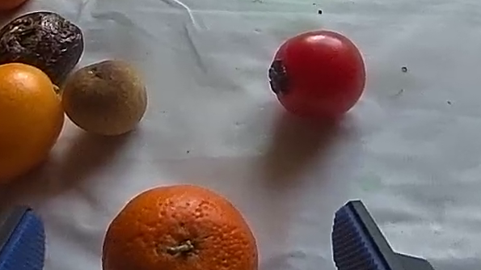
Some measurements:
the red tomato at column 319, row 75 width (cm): 3
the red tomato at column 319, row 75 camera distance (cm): 14
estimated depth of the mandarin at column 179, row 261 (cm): 10
